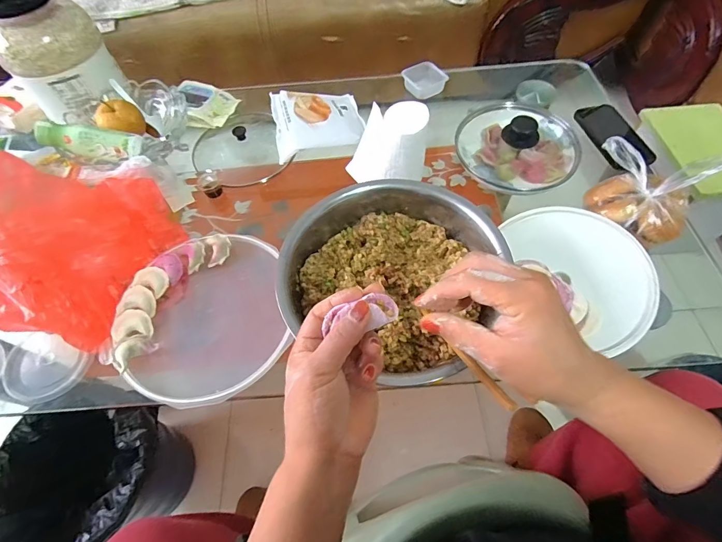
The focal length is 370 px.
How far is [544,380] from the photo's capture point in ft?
0.80

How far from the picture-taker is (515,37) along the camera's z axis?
3.752 feet

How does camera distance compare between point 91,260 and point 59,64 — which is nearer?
point 91,260

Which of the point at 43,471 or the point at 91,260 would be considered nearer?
the point at 91,260

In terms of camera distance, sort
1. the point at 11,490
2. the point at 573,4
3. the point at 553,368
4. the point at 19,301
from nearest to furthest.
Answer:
the point at 553,368 → the point at 19,301 → the point at 11,490 → the point at 573,4

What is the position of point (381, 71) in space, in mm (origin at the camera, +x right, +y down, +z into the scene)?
(66, -640, 1199)

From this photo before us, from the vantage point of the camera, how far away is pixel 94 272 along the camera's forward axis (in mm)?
540

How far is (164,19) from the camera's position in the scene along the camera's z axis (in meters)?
1.08

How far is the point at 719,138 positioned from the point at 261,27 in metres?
1.22

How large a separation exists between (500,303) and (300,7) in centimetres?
118.7

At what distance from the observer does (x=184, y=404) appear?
46.7 cm

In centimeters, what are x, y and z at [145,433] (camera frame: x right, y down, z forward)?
(-37.0, 27.8, 63.9)

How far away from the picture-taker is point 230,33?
1.12m

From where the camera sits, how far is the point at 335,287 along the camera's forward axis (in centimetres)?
50.2

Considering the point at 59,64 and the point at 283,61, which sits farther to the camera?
the point at 283,61

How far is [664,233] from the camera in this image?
0.53 m

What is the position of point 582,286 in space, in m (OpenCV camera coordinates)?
(0.310, 0.021, 0.522)

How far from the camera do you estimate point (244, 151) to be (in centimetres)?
70.6

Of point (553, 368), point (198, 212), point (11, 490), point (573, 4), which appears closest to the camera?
point (553, 368)

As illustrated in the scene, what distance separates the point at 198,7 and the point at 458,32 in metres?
0.76

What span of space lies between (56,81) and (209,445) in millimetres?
779

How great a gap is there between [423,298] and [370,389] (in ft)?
0.30

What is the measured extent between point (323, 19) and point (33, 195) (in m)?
0.92
